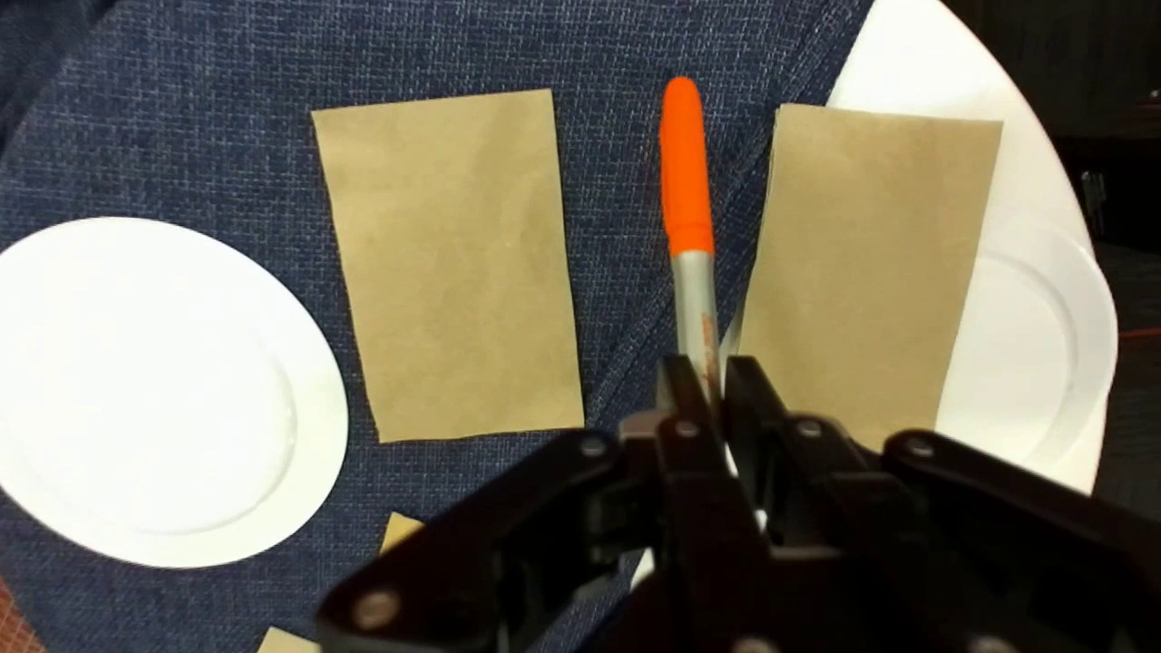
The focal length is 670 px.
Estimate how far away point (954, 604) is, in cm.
7.5
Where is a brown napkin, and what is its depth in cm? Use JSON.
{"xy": [881, 178], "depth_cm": 30.2}
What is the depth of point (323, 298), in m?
0.321
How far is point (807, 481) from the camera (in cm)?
10.9
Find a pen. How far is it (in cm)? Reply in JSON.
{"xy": [691, 234], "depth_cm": 17.4}
